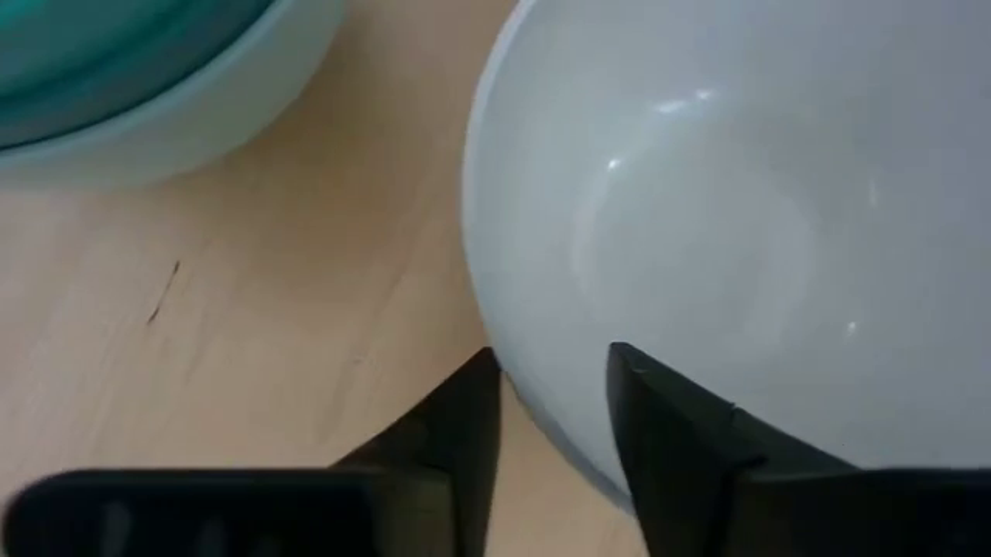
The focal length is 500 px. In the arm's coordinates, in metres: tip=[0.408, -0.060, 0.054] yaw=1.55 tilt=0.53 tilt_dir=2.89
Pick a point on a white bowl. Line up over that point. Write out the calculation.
White bowl: at (728, 155)
Going straight down, the gripper lands at: (540, 371)
Gap right in the image ≈ 0.067 m
Gap up in the image ≈ 0.067 m
Image right, in the arm's axes = (cos(yaw), sin(yaw)) = (cos(1.55), sin(1.55)) = (0.021, 1.000)
Image up, in the arm's axes = (-sin(yaw), cos(yaw)) = (-1.000, 0.021)
Move = gap right * image right + gap up * image up = 0.067 * (0.021, 1.000) + 0.067 * (-1.000, 0.021) = (-0.066, 0.068) m
New position = tip + move = (0.408, -0.060) + (-0.066, 0.068) = (0.342, 0.008) m
Length of the move = sqrt((-0.066)^2 + 0.068^2) = 0.095 m
Lined up already (within 0.02 m)? 0.095 >= 0.02, so no
